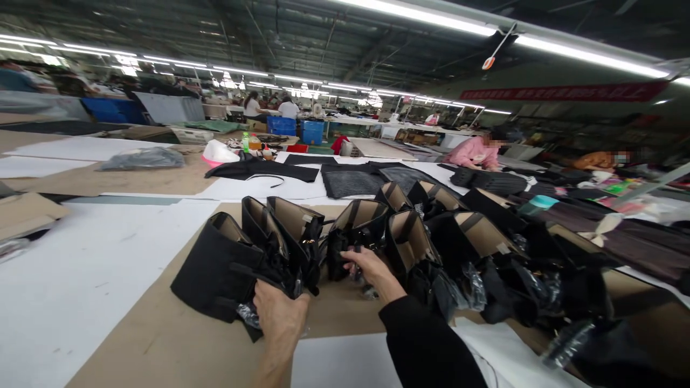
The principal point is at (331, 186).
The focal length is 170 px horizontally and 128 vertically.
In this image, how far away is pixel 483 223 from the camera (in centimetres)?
54.5

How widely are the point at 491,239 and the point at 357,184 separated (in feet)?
2.207

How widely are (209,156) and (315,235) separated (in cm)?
107.3

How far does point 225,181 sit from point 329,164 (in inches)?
28.99

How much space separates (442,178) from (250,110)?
4859 mm

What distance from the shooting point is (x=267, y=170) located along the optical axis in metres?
1.116

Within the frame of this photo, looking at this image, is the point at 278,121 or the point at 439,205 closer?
the point at 439,205

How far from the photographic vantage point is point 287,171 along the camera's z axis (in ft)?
3.711

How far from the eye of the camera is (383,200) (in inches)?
23.31

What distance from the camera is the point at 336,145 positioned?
2553 millimetres

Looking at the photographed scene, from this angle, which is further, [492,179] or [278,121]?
[278,121]

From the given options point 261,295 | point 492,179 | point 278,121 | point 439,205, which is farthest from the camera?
point 278,121

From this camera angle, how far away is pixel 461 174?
130.3 centimetres

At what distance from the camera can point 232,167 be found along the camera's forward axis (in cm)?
100.6

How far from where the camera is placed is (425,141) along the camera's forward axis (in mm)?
7275

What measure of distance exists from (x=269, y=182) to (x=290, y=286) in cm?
77.7

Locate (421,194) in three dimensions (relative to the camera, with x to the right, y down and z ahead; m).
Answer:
(0.375, 0.042, 0.696)

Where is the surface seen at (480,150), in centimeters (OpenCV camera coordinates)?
(169.4, -55.7, 190.4)

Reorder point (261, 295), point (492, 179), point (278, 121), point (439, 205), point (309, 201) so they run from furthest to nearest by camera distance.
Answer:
point (278, 121) > point (492, 179) > point (309, 201) > point (439, 205) > point (261, 295)

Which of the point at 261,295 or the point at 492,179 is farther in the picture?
the point at 492,179

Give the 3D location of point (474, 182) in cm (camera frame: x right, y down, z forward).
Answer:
(104.8, -4.4, 122.2)

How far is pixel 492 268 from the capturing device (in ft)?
1.326

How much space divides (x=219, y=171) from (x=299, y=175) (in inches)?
17.93
